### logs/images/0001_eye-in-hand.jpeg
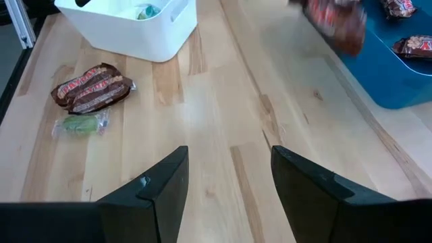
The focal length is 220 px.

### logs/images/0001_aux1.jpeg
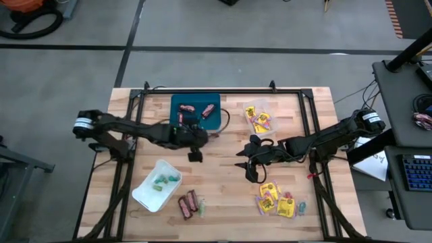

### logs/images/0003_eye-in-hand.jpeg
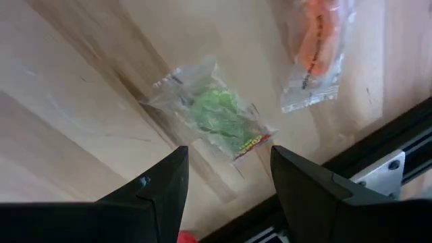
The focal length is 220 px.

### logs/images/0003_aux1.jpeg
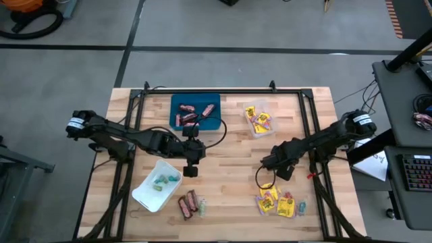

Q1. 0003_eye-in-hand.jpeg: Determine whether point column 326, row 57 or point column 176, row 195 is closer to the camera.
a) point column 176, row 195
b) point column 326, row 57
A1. a

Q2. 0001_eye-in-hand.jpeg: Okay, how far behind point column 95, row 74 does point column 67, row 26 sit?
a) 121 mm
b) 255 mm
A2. a

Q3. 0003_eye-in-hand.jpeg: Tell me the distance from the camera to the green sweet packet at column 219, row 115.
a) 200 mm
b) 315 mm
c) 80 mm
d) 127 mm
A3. d

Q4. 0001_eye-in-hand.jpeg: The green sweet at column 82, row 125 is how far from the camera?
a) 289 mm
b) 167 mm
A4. a

